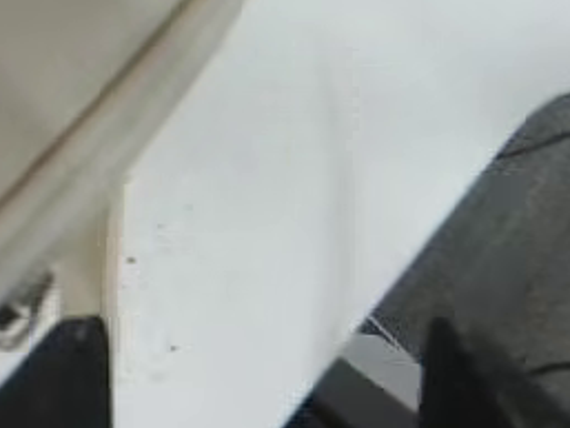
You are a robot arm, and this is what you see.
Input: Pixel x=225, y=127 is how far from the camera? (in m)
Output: 0.281 m.
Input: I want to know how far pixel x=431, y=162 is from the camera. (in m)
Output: 0.305 m.
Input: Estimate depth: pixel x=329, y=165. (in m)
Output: 0.293 m.
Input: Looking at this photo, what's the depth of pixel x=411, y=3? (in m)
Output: 0.303 m.
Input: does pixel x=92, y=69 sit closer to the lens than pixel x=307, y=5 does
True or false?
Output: True.
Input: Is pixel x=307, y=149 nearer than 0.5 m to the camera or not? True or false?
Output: True.
